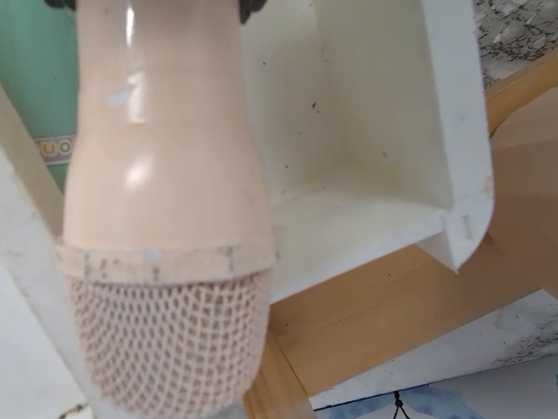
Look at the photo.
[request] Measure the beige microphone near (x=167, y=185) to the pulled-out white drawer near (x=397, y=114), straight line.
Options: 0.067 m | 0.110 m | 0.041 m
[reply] 0.110 m
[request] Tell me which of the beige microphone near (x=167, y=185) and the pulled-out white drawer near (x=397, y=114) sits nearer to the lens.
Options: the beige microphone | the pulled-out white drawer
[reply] the beige microphone
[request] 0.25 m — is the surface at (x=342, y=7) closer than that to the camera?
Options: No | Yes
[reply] Yes
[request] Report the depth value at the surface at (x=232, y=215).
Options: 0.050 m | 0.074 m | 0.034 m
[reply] 0.074 m
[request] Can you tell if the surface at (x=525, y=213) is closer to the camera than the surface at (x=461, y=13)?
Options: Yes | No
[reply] No
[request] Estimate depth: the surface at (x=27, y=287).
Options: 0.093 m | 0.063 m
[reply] 0.093 m
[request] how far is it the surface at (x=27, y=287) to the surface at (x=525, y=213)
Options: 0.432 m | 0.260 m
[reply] 0.260 m
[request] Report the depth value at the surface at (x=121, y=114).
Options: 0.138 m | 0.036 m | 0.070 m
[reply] 0.070 m
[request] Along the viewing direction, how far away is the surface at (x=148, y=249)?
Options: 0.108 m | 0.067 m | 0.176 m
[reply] 0.067 m
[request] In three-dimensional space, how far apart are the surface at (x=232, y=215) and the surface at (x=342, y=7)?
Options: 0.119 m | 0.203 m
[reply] 0.119 m
